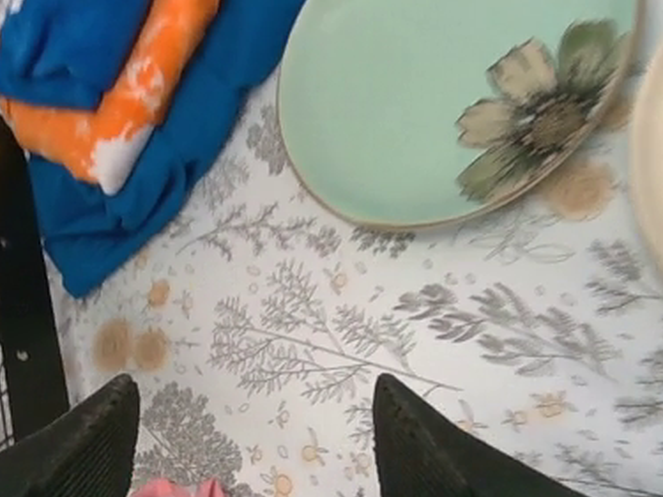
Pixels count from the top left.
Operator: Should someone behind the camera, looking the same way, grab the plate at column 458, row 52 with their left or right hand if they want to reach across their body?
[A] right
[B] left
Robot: [B] left
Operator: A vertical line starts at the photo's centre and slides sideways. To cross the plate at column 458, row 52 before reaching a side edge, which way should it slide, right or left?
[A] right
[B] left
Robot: [A] right
